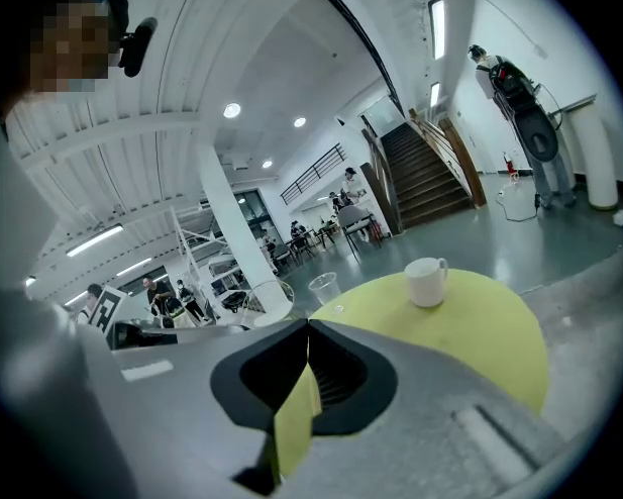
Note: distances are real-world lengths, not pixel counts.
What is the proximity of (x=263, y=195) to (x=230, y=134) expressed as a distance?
2924 mm

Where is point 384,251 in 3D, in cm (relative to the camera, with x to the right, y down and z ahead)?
(104.0, 2.4, 207.0)

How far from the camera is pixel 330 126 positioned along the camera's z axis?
5815mm

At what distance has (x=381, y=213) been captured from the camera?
2.34m

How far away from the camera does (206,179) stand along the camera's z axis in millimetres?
1549

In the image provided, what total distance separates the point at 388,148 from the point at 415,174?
2117 mm

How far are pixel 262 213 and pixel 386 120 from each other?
268.73 inches

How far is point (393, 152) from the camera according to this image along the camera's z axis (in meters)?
3.68

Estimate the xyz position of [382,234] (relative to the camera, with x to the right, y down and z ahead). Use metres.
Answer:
(1.244, -0.255, 2.545)

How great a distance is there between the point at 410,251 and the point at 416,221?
0.88m

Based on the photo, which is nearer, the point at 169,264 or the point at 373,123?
the point at 169,264

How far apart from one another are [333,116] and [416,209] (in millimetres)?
6563

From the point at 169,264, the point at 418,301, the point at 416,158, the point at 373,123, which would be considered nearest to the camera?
the point at 418,301

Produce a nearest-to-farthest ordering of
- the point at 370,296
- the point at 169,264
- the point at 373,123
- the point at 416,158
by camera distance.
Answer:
the point at 370,296 < the point at 416,158 < the point at 169,264 < the point at 373,123

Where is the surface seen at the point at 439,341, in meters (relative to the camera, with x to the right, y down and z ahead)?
(0.230, 0.168, 0.204)

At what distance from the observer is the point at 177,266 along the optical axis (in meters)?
4.31

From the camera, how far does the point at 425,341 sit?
0.22 metres

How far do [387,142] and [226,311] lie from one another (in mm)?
6253

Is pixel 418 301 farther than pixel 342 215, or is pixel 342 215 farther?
pixel 342 215

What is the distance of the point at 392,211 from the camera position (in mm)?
2279

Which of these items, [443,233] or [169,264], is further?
[169,264]

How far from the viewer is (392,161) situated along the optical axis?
350.3 cm

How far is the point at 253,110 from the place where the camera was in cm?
398.6
